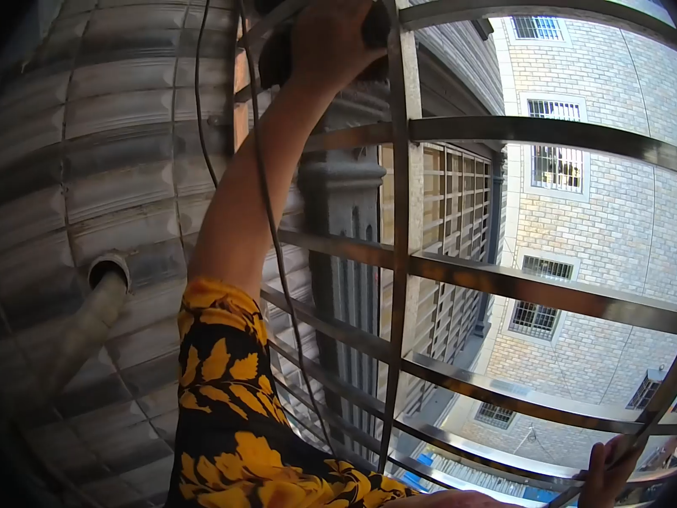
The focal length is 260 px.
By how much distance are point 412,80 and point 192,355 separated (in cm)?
28.9

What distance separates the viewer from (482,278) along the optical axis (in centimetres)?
18.1

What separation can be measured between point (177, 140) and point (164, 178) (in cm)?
6.9

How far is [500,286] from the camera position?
17.0cm

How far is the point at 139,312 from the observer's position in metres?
0.340

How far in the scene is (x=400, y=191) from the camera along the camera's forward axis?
208mm

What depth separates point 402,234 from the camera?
219mm

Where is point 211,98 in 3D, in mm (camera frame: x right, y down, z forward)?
(-226, -271, 358)

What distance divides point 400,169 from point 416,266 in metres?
0.084

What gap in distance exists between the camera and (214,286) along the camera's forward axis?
0.201 meters

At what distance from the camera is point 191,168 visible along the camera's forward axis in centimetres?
36.5

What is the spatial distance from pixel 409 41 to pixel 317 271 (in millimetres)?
498

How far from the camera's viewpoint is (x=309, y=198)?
1.764 ft

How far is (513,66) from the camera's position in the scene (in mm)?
4524

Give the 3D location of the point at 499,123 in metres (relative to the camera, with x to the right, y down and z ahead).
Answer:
(0.107, -0.087, 0.134)

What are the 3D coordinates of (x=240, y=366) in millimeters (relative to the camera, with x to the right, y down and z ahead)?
(-73, 83, 171)
